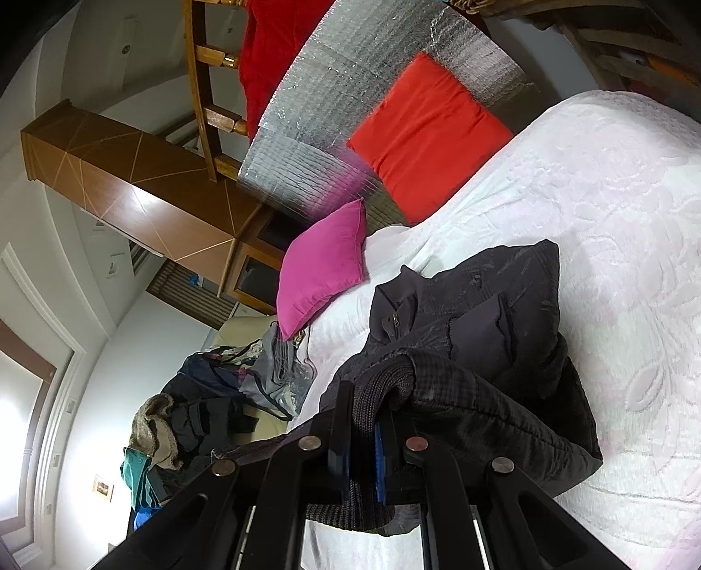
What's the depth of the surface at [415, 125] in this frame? around 25.4 inches
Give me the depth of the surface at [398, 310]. around 21.0 inches
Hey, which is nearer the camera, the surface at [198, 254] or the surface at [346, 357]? the surface at [346, 357]
